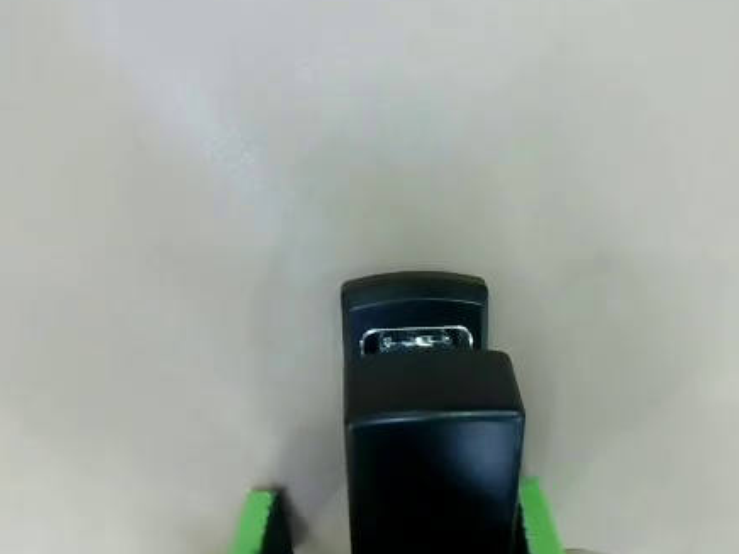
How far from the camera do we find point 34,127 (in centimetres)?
13.7

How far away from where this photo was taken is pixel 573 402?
14.8cm

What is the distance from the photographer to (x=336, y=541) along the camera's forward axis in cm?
15.4

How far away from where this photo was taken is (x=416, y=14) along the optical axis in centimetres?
13.4

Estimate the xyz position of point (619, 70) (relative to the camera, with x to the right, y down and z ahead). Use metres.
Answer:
(0.060, -0.051, 0.135)

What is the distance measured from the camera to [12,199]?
139 mm

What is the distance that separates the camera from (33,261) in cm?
14.2

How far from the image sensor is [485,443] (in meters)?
0.092

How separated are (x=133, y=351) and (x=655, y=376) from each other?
0.441ft

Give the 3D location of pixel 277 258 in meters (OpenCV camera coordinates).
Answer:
(-0.021, -0.005, 0.142)

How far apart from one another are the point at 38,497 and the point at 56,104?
110 millimetres

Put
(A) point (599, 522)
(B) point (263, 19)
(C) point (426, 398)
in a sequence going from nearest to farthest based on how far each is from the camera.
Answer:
(C) point (426, 398) < (B) point (263, 19) < (A) point (599, 522)

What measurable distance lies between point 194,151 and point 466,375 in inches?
3.27

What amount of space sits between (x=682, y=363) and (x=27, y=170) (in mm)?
176

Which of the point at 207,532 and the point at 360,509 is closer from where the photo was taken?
the point at 360,509

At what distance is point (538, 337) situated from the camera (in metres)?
0.146

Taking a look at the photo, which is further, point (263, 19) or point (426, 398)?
point (263, 19)
